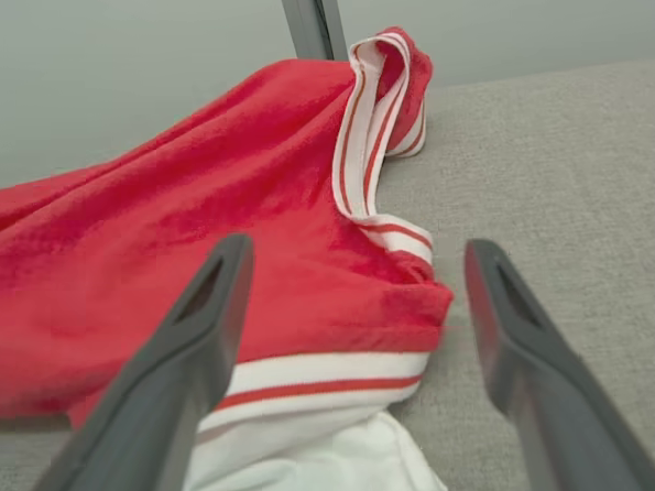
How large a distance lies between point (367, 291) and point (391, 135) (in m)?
0.127

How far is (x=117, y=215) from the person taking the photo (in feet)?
0.920

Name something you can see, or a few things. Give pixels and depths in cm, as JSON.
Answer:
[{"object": "garment", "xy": [105, 274], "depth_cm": 25.2}]

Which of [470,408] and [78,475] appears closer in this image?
[78,475]

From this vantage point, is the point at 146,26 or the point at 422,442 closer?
the point at 422,442

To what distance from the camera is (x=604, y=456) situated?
6.5 centimetres

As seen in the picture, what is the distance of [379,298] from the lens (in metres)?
0.186

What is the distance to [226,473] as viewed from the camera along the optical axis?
0.174 meters

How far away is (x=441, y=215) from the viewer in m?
0.266

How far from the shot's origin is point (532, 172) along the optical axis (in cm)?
27.9

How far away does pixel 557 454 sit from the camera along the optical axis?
0.068 m

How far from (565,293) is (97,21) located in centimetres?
67.5

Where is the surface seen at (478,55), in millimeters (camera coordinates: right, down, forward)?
(185, -235, 643)

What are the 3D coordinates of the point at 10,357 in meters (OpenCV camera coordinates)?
(-0.122, 0.043, 0.217)

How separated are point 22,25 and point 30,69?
0.061m

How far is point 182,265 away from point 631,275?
0.196m

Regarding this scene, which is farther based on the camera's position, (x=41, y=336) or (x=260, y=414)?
(x=41, y=336)

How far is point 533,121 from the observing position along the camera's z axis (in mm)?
322
